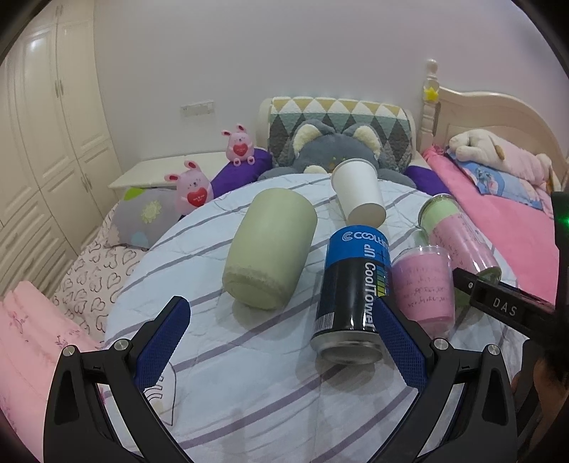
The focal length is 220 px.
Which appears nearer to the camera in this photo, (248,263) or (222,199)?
(248,263)

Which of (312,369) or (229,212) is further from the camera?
(229,212)

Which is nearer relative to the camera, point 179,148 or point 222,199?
point 222,199

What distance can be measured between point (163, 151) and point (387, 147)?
55.79 inches

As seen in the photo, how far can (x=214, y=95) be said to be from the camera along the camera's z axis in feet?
3.356

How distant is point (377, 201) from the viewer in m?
0.243

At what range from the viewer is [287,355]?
163 mm

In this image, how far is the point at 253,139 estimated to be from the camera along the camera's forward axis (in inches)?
41.90

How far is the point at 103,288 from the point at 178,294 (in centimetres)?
86.4

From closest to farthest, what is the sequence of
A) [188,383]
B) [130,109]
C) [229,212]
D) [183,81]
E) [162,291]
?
1. [188,383]
2. [162,291]
3. [229,212]
4. [183,81]
5. [130,109]

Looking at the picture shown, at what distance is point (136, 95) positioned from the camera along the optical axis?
105.0 cm

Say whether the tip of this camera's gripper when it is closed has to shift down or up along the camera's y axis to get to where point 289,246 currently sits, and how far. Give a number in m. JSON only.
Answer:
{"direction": "up", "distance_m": 0.024}

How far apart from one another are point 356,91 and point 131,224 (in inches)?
50.51

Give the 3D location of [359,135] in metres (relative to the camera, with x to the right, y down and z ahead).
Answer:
(0.315, -0.388, 0.762)

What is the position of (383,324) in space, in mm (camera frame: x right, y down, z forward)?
(51, 45, 94)

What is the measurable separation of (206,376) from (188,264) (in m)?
0.138

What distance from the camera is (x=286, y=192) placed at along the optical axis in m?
0.217

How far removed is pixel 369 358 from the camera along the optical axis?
132 millimetres

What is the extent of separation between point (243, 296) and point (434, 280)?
164 millimetres

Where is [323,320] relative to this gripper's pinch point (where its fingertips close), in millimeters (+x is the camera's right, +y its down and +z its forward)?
(31, 25, 11)

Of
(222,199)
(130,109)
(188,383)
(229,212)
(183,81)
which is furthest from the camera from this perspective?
(130,109)

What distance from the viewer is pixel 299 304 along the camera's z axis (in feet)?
0.662

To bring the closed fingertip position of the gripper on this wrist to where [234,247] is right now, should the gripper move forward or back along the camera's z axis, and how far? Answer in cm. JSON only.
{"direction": "forward", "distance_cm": 5.8}

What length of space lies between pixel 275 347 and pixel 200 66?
134.3 cm

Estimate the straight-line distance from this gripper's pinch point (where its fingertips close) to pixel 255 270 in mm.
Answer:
42

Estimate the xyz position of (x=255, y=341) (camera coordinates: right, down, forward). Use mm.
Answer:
(-21, 93, 174)

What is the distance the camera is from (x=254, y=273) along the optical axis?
0.167 metres
